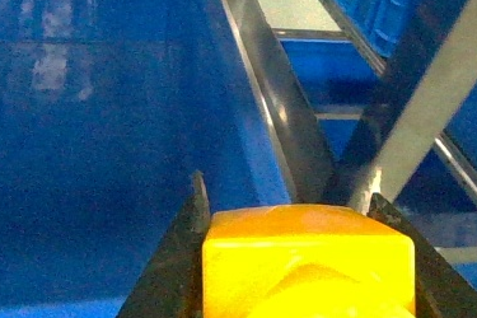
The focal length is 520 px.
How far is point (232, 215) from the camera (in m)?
0.089
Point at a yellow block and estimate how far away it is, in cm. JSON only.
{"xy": [308, 302], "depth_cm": 6.5}
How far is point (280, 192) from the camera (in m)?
0.278
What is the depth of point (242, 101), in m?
0.338
